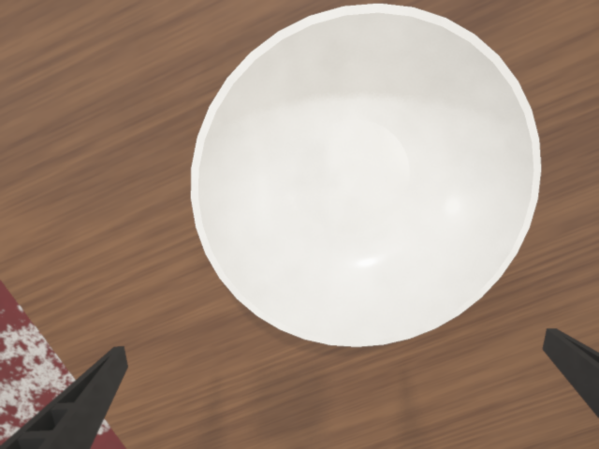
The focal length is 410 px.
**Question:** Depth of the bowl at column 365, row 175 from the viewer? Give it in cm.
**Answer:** approximately 21.0 centimetres

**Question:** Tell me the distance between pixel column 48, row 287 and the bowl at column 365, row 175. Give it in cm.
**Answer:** approximately 18.7 centimetres

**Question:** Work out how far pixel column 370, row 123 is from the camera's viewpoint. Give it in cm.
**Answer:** approximately 20.2 centimetres

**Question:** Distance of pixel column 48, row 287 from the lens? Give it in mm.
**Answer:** approximately 230 millimetres

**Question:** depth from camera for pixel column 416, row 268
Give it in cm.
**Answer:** approximately 21.3 centimetres

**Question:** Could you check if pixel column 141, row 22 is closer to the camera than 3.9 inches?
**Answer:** no

